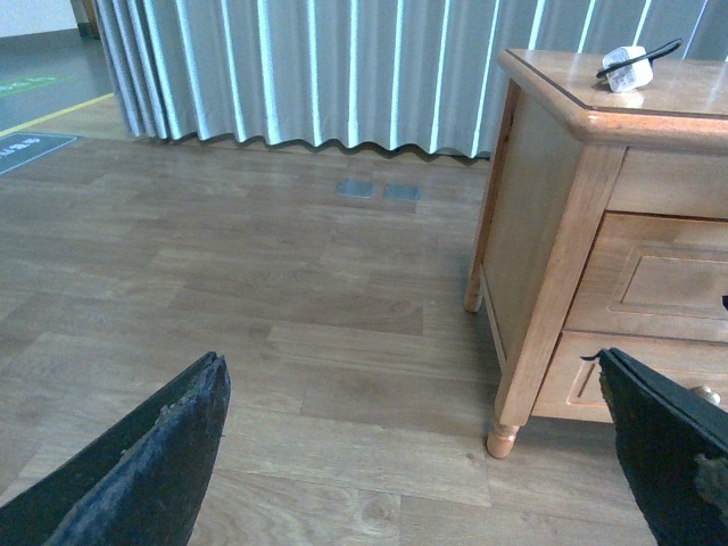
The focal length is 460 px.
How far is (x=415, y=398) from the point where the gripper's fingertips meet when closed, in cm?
70.9

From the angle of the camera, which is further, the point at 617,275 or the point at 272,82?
the point at 272,82

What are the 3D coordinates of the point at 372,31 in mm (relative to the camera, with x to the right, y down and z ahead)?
(32, -890, 1614)

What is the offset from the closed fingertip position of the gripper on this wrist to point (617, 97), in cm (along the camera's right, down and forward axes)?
(22.4, -18.7, 31.4)

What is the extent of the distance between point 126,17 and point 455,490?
1829mm

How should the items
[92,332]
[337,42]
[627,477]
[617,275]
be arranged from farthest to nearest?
[337,42] > [92,332] > [617,275] > [627,477]

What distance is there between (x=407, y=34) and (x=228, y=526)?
1606 millimetres

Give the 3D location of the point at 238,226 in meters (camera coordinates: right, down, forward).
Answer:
(-0.356, -0.150, 1.287)

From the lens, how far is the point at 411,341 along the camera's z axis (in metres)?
0.905

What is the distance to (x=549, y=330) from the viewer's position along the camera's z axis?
517mm

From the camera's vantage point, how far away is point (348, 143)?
1844 millimetres

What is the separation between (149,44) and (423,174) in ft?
3.646

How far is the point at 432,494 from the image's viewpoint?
0.631 metres

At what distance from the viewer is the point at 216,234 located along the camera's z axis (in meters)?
1.244

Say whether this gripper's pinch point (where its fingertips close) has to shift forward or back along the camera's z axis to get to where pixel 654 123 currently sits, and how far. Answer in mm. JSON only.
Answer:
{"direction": "forward", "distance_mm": 271}

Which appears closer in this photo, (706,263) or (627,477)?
(627,477)

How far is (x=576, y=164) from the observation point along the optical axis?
41.3cm

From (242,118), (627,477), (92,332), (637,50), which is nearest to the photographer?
(627,477)

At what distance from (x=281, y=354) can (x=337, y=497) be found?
1.025ft

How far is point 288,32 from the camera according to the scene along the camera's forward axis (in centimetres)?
162.3

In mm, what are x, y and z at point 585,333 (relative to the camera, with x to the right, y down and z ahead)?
(254, 62, 518)

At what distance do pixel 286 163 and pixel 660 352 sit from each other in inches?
57.58

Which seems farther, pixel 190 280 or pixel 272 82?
pixel 272 82

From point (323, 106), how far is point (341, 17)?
320mm

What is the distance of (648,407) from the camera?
0.082 metres

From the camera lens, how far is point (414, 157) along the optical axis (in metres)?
1.836

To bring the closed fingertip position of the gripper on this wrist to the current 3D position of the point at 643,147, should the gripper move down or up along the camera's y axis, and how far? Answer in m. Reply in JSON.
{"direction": "up", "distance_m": 0.132}
